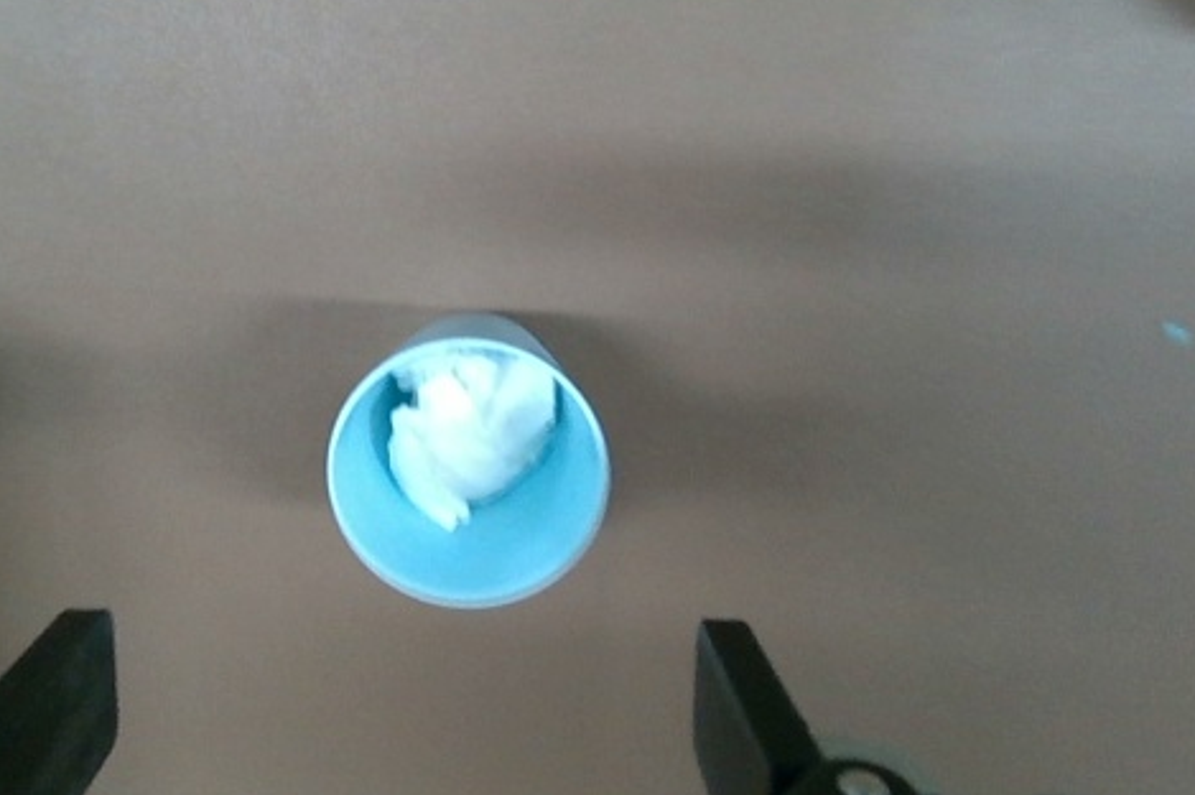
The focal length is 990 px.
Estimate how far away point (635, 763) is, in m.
0.377
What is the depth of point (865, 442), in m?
0.350
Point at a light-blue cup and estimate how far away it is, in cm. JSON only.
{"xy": [526, 536], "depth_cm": 29.8}
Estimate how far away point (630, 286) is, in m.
0.341
